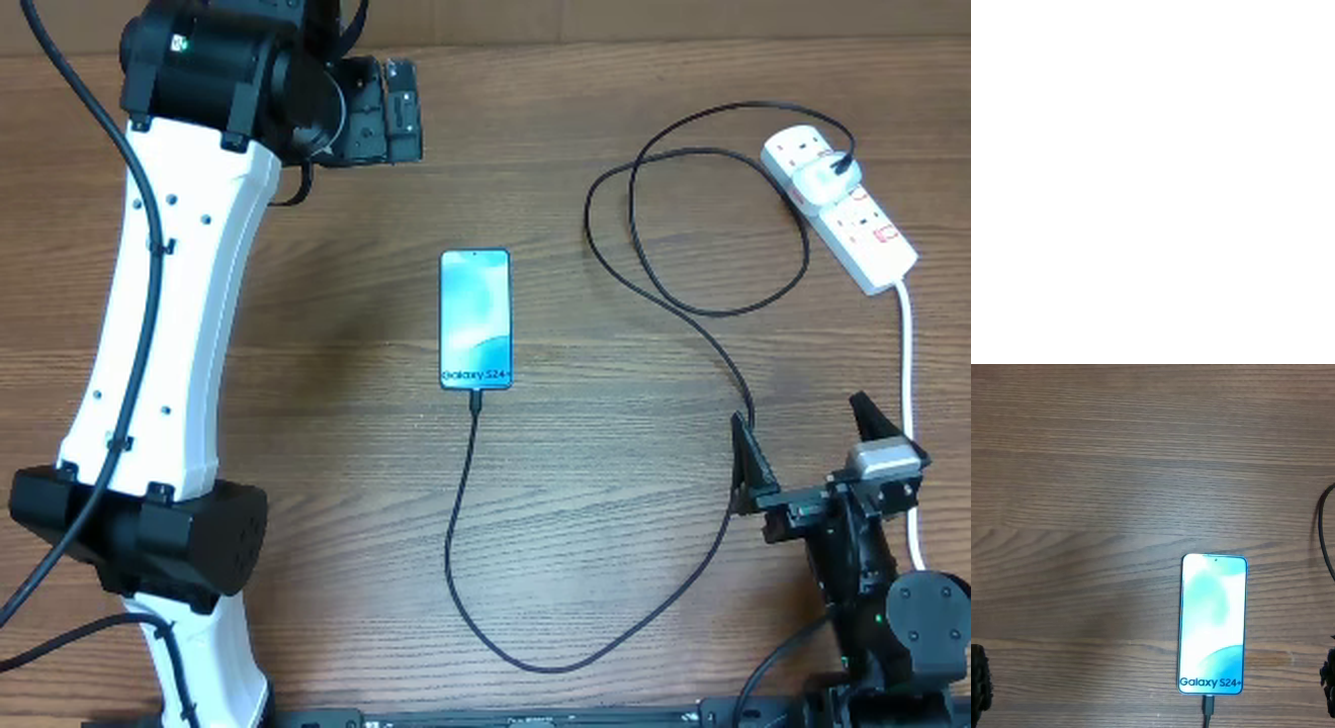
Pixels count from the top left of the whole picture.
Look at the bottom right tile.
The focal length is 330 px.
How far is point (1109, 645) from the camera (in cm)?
37.1
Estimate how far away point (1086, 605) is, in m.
0.371
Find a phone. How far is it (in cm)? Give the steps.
Location: (1213, 623)
Opposite edges: (1209, 693), (1215, 555)
Span in pixels = sqrt((1215 - 1209)**2 + (693 - 555)**2) = 138 px
True span ~ 15.5 cm
Distance = focal length * true span / span in pixels = 330 * 15.5 / 138 = 37.1 cm
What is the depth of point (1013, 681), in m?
0.362
